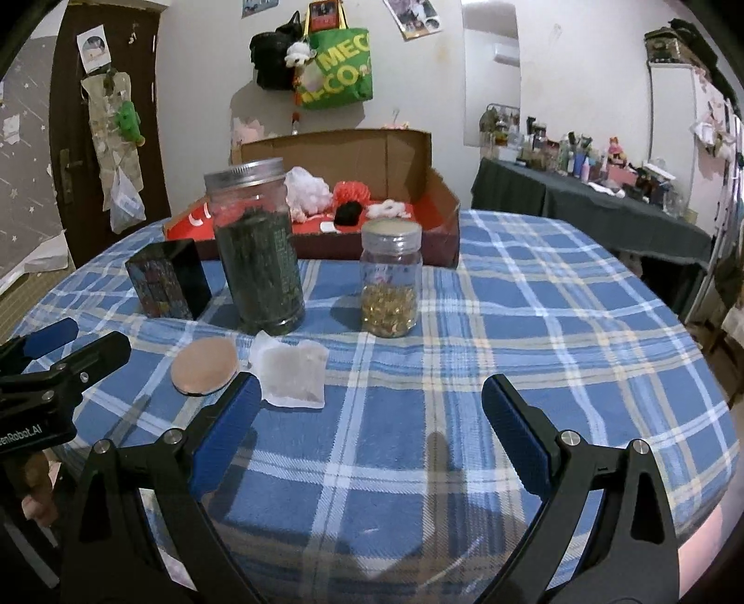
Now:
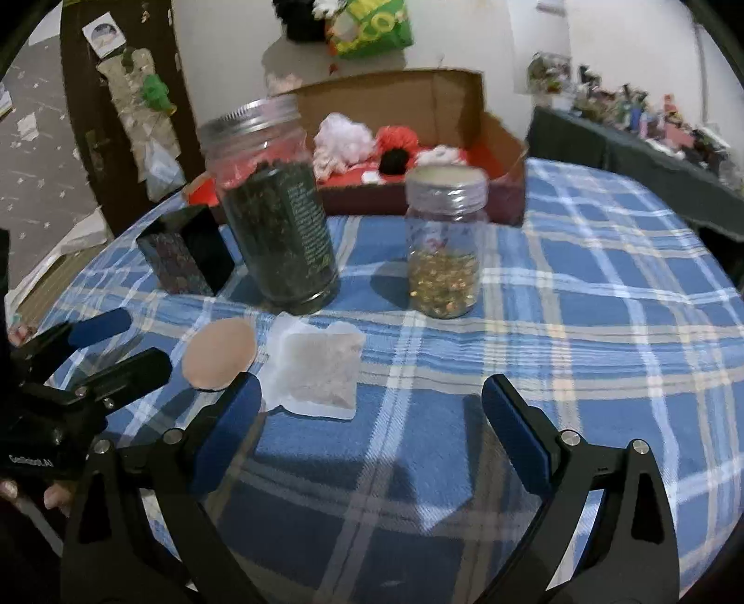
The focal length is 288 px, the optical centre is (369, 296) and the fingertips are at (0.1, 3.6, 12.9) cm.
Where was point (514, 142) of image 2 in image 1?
[451, 197]
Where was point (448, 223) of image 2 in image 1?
[392, 264]
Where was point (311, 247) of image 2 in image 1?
[287, 280]
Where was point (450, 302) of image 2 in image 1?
[395, 324]
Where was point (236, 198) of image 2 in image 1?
[232, 236]
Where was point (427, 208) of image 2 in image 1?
[377, 251]
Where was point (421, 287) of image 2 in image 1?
[372, 313]
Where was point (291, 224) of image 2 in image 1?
[273, 260]
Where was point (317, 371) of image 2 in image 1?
[292, 375]
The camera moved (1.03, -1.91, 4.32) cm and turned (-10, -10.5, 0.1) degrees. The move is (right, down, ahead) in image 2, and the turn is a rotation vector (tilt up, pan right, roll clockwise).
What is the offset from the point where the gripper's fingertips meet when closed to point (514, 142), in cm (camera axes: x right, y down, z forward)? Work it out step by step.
Same point in image 1: (451, 197)
Lens distortion: too large to triangulate
Depth by eye ≈ 20.1 cm
Right of the camera ≈ 12.6 cm
Down from the camera ≈ -13.4 cm
Offset = (right, down, depth) - fingertips = (12.6, -13.4, 20.1) - (0.1, 3.6, 12.9) = (12.5, -17.0, 7.2) cm
If I closed now, would that point be between the fingertips? no
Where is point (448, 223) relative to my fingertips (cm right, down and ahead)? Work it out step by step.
Same point in image 1: (392, 264)
Lens distortion: too large to triangulate
Depth by eye ≈ 12.7 cm
Right of the camera ≈ 3.7 cm
Down from the camera ≈ -3.4 cm
Offset = (right, down, depth) - fingertips = (3.7, -3.4, 12.7) - (0.1, 3.6, 12.9) = (3.6, -7.0, -0.2) cm
If I closed now, would that point be between the fingertips? no
